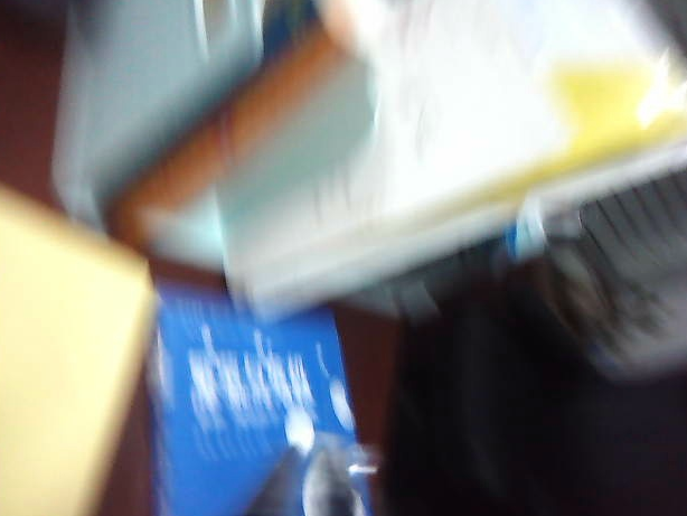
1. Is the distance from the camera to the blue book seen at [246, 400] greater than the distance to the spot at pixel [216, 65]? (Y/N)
Y
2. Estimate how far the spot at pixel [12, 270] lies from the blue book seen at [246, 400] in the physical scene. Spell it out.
fifteen centimetres
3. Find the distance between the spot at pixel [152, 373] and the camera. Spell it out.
thirty-one centimetres
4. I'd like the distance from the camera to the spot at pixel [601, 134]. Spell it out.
twenty-nine centimetres
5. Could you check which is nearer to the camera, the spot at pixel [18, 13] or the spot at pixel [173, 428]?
the spot at pixel [173, 428]
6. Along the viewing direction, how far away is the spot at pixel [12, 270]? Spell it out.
twenty-six centimetres
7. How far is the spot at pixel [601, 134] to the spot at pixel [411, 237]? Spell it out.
thirteen centimetres
